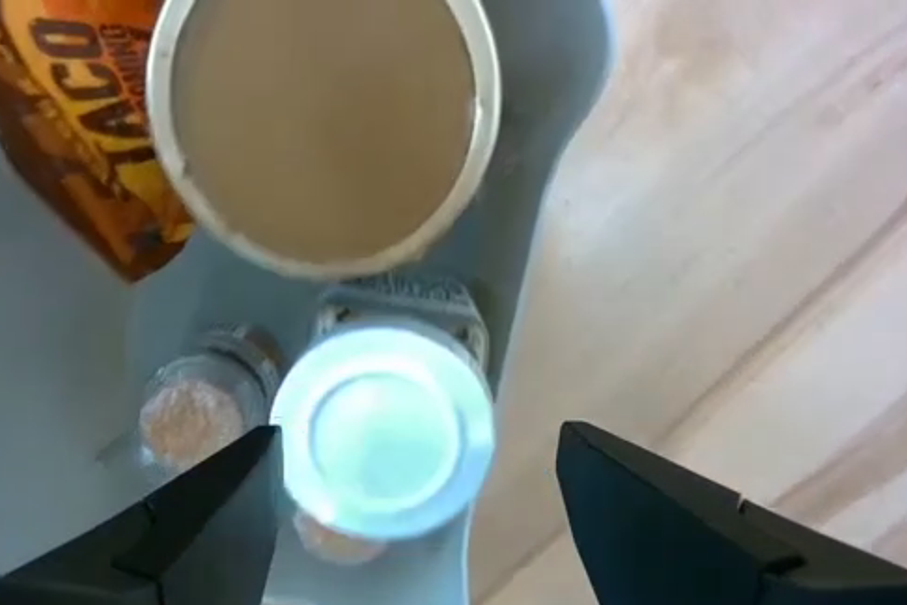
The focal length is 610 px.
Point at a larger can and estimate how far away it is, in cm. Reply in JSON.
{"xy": [323, 122], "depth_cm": 10.0}
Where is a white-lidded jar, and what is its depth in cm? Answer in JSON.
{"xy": [379, 434], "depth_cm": 12.0}
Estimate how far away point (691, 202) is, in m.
0.210
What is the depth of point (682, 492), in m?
0.077
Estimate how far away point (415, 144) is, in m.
0.101
